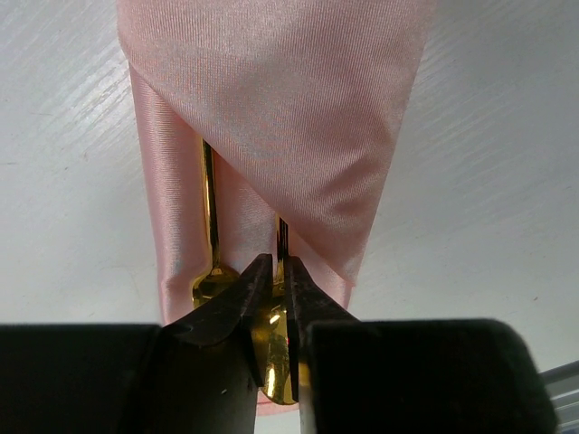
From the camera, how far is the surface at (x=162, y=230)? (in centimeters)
14.4 cm.
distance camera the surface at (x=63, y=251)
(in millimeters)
162 mm.
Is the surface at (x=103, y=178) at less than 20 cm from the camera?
Yes.
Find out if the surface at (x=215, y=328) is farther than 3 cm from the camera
Yes.
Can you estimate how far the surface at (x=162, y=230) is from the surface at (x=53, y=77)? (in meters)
0.064 m.
